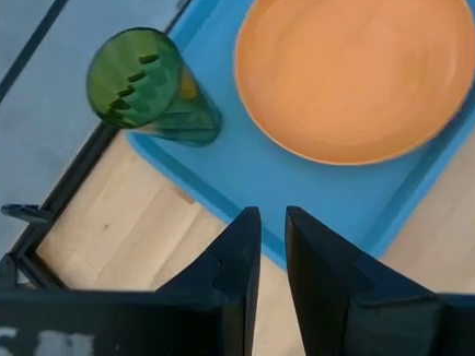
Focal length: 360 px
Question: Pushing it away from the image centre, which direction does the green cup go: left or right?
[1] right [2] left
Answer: 2

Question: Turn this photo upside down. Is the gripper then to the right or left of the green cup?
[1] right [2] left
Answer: 2

